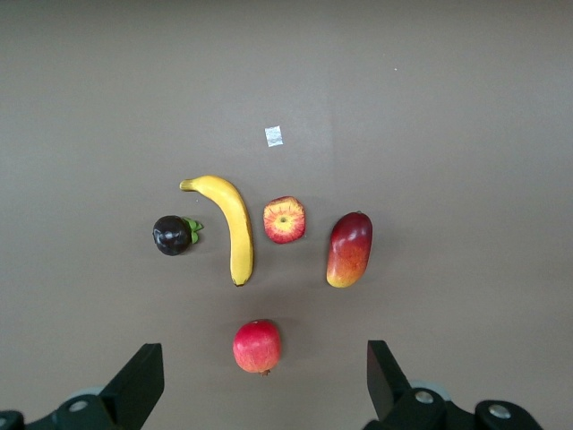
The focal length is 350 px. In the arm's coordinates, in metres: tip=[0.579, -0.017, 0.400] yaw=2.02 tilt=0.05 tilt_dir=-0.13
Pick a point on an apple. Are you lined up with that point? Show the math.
Apple: pixel (284, 220)
Spot straight below the gripper: (288, 231)
Error right in the image ≈ -0.006 m
Error up in the image ≈ 0.016 m
Image right, in the arm's axes = (cos(yaw), sin(yaw)) = (cos(2.02), sin(2.02)) = (-0.434, 0.901)
Image up, in the arm's axes = (-sin(yaw), cos(yaw)) = (-0.901, -0.434)
Move = error right * image right + error up * image up = -0.006 * (-0.434, 0.901) + 0.016 * (-0.901, -0.434) = (-0.012, -0.012) m
Goal = tip + move = (0.579, -0.017) + (-0.012, -0.012) = (0.567, -0.029) m
Length of the move = sqrt((-0.012)^2 + (-0.012)^2) = 0.017 m
Lined up (within 0.02 m)? 0.017 < 0.02, so yes
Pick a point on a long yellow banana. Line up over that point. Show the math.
Long yellow banana: pixel (235, 224)
Spot straight below the gripper: (288, 231)
Error right in the image ≈ -0.081 m
Error up in the image ≈ 0.009 m
Image right, in the arm's axes = (cos(yaw), sin(yaw)) = (cos(2.02), sin(2.02)) = (-0.434, 0.901)
Image up, in the arm's axes = (-sin(yaw), cos(yaw)) = (-0.901, -0.434)
Move = error right * image right + error up * image up = -0.081 * (-0.434, 0.901) + 0.009 * (-0.901, -0.434) = (0.027, -0.077) m
Goal = tip + move = (0.579, -0.017) + (0.027, -0.077) = (0.606, -0.094) m
Length of the move = sqrt(0.027^2 + (-0.077)^2) = 0.082 m
Already lined up (within 0.02 m)? 0.082 >= 0.02, so no
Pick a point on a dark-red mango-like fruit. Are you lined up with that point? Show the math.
Dark-red mango-like fruit: pixel (351, 248)
Spot straight below the gripper: (288, 231)
Error right in the image ≈ 0.092 m
Error up in the image ≈ -0.028 m
Image right, in the arm's axes = (cos(yaw), sin(yaw)) = (cos(2.02), sin(2.02)) = (-0.434, 0.901)
Image up, in the arm's axes = (-sin(yaw), cos(yaw)) = (-0.901, -0.434)
Move = error right * image right + error up * image up = 0.092 * (-0.434, 0.901) + (-0.028) * (-0.901, -0.434) = (-0.015, 0.095) m
Goal = tip + move = (0.579, -0.017) + (-0.015, 0.095) = (0.564, 0.078) m
Length of the move = sqrt((-0.015)^2 + 0.095^2) = 0.096 m
Lined up (within 0.02 m)? 0.096 >= 0.02, so no
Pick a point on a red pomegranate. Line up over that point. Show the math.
Red pomegranate: pixel (258, 347)
Spot straight below the gripper: (288, 231)
Error right in the image ≈ -0.049 m
Error up in the image ≈ -0.178 m
Image right, in the arm's axes = (cos(yaw), sin(yaw)) = (cos(2.02), sin(2.02)) = (-0.434, 0.901)
Image up, in the arm's axes = (-sin(yaw), cos(yaw)) = (-0.901, -0.434)
Move = error right * image right + error up * image up = -0.049 * (-0.434, 0.901) + (-0.178) * (-0.901, -0.434) = (0.182, 0.033) m
Goal = tip + move = (0.579, -0.017) + (0.182, 0.033) = (0.761, 0.016) m
Length of the move = sqrt(0.182^2 + 0.033^2) = 0.185 m
Already lined up (within 0.02 m)? 0.185 >= 0.02, so no
